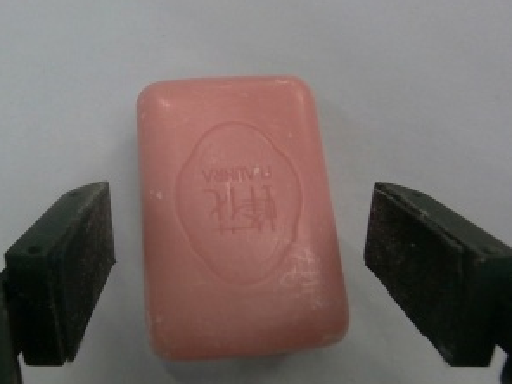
| the soap bar span | 7.3 cm |
| object width the soap bar | 4.9 cm |
| sensor-to-soap bar distance | 9.5 cm |
